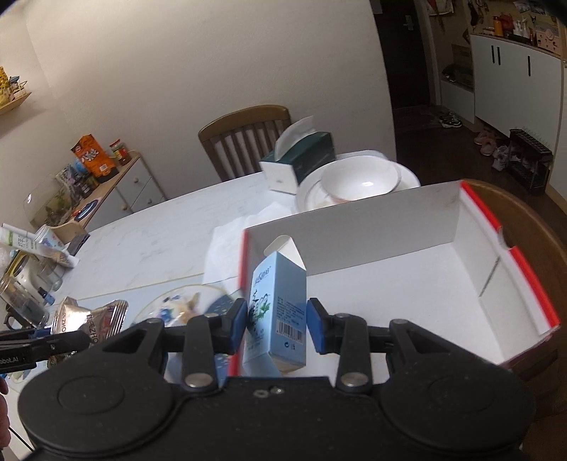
[request] Which is the more faraway one, the spot at x=215, y=244 or the stiff pale-blue carton at x=278, y=312?
[reply] The spot at x=215, y=244
[request] Order the spot at x=267, y=22 and the spot at x=168, y=223 by distance to the camera: which is closest?
[reply] The spot at x=168, y=223
[request] Depth to the spot at x=276, y=288, please. Answer in m.
[reply] 0.138 m
[request] From where this photo was taken, how far away is the spot at x=254, y=55? Answer in m.
[reply] 0.926 m
[request] In this picture, how far from the camera is the spot at x=439, y=325? Answer in m.
[reply] 0.255 m
[request] i need the depth for the spot at x=370, y=204
Answer in m.
[reply] 0.288 m
